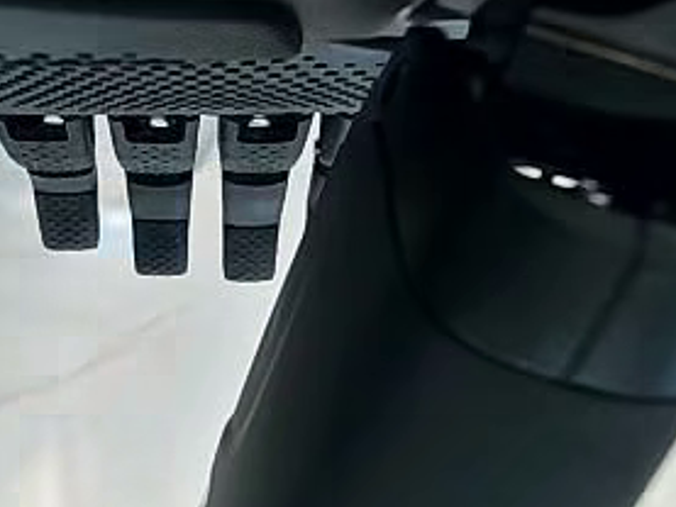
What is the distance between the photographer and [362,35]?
0.224 ft

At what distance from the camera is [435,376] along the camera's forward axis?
0.06 meters

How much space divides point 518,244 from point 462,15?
0.02 metres

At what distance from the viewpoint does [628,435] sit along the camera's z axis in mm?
65

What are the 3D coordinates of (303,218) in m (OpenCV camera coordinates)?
(-0.010, -0.010, 0.202)

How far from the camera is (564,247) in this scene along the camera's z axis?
5.7 cm

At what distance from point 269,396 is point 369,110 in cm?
3.0

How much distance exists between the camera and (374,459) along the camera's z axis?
6.8cm

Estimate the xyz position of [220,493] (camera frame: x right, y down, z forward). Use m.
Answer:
(-0.013, 0.027, 0.082)

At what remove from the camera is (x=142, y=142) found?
0.15 metres

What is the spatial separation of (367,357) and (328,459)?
0.01m

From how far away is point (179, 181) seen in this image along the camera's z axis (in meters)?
0.17

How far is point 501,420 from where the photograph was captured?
6.4 centimetres

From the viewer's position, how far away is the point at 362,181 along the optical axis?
6.5cm

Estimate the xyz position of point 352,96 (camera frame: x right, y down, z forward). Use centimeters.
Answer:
(0.2, -2.2, 10.7)

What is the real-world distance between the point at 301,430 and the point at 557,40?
0.04m

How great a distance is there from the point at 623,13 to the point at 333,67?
4.2cm

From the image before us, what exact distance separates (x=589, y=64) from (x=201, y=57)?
0.03 m
